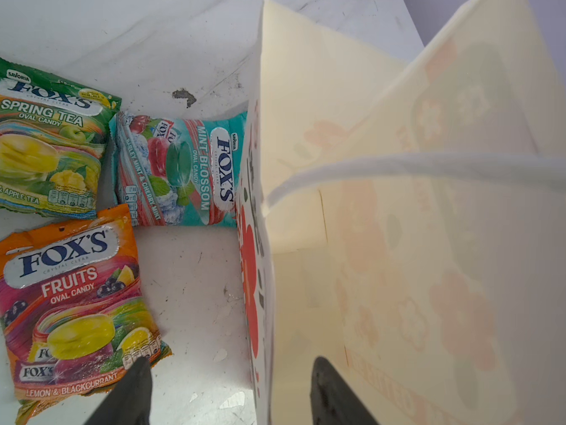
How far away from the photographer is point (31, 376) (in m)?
0.198

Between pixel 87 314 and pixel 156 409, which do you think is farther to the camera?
pixel 156 409

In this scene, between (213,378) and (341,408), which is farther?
(213,378)

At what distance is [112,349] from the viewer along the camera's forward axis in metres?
0.231

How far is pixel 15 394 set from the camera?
0.198 metres

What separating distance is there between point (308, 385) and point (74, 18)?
18.77 inches

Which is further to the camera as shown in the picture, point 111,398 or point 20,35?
point 20,35

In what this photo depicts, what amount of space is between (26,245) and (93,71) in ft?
0.693

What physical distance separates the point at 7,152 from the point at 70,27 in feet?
0.625

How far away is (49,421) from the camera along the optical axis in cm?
22.1

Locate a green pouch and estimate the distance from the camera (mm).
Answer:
[27,139], 233 mm

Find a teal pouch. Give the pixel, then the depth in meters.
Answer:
(180, 169), 0.307 meters

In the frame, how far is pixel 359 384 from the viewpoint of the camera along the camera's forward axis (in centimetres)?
25.4

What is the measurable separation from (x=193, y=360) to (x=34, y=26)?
409 millimetres

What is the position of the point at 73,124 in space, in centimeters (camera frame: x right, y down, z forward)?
(-21.6, -8.5, 26.1)

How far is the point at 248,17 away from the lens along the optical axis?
18.28 inches

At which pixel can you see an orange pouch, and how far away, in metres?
(75, 305), 0.223 metres

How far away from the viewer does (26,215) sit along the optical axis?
0.812 feet

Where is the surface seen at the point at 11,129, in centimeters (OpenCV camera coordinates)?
(-25.5, -7.3, 22.8)

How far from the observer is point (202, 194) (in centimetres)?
31.8
